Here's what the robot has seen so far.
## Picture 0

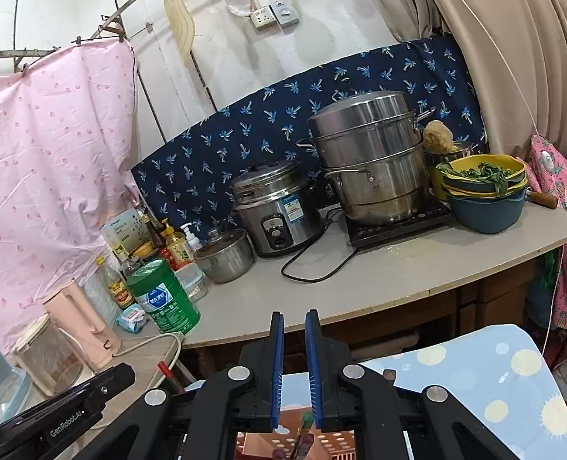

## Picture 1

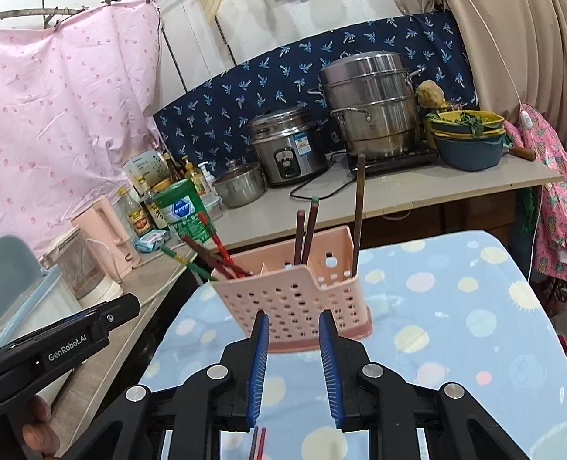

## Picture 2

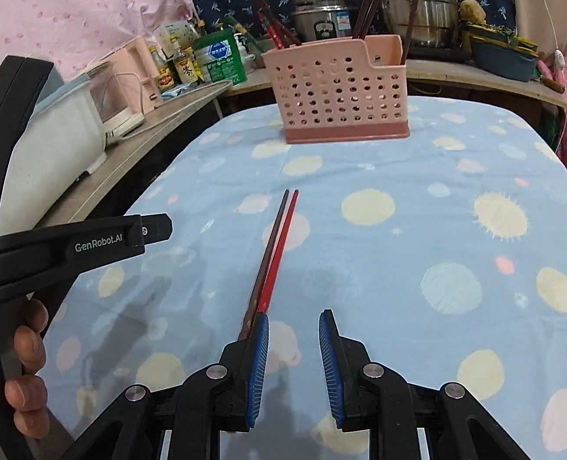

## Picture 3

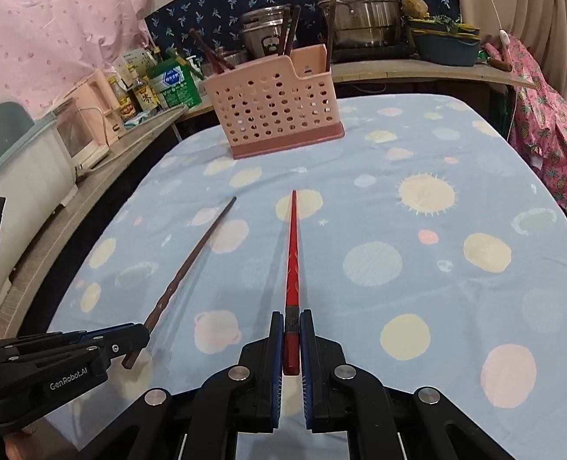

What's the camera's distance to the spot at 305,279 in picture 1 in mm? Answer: 303 millimetres
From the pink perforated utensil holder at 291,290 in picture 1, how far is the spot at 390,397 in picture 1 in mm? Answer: 256 millimetres
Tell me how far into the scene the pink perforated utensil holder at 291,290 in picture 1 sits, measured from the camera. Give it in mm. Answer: 313 millimetres
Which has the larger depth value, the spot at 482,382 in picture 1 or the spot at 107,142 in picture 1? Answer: The spot at 107,142 in picture 1
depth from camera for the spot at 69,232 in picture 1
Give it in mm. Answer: 530 millimetres
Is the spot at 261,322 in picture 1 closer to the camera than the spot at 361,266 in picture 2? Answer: Yes
